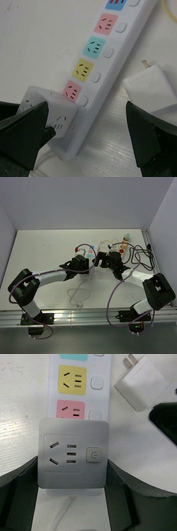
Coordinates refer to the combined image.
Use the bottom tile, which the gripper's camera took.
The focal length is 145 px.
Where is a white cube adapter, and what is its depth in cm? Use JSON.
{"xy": [72, 453], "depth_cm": 12.0}
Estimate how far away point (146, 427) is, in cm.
23.8
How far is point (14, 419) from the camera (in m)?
0.19
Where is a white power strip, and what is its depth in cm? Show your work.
Position in the image: (105, 402)
Opposite edges: (48, 384), (109, 387)
Apparent size = sqrt((109 - 48)^2 + (387 - 384)^2) = 61 px
Real size: about 7.8 cm
Distance = focal length * real size / apparent size = 145 * 7.8 / 61 = 18.5 cm
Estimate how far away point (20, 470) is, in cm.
10.4
